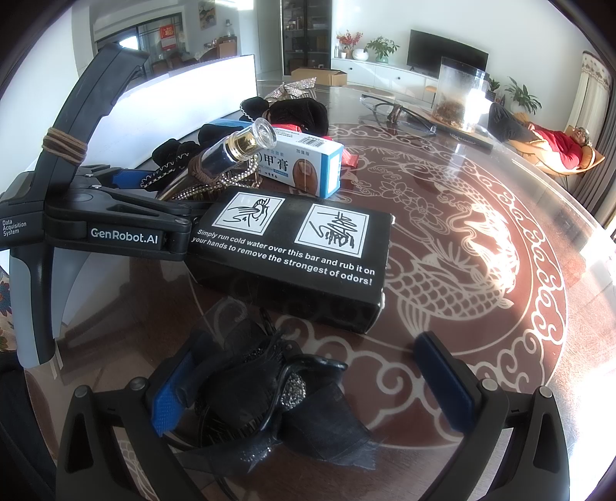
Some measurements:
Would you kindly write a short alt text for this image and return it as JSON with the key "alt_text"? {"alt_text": "Wide-angle view of gripper jaws over a glossy patterned table holding a black box and assorted small items"}
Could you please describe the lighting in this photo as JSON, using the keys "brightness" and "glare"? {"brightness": "bright, with strong light in the background", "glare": "visible on the glossy tabletop"}
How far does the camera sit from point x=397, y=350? 10.7 cm
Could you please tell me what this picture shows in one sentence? A gripper reaches over a shiny brown table with a pale swirling design, where a crumpled black item, a black box with white print and other small things lie, with a living room behind.
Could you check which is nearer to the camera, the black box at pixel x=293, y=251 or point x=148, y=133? The black box at pixel x=293, y=251
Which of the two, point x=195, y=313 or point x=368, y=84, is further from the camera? Point x=368, y=84
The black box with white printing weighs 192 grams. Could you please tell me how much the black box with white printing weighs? 192 grams
